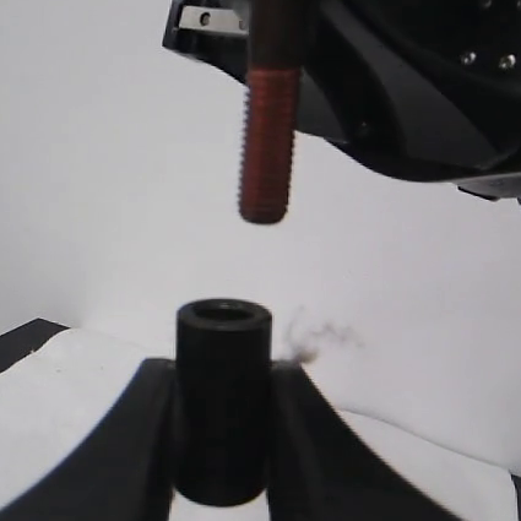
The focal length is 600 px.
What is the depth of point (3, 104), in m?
0.77
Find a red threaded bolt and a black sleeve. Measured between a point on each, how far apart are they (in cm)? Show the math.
Red threaded bolt: at (264, 151), depth ≈ 10.7 cm
Black sleeve: at (224, 378), depth ≈ 10.2 cm
Gap in the image plane ≈ 3.9 cm
Depth gap = 10.7 − 10.2 = 0.5 cm
Straight-line distance = √(gap in the image plane² + depth gap²) = √(3.9² + 0.5²) = 3.9 cm
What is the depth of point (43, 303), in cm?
84.5
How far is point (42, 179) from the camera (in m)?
0.78
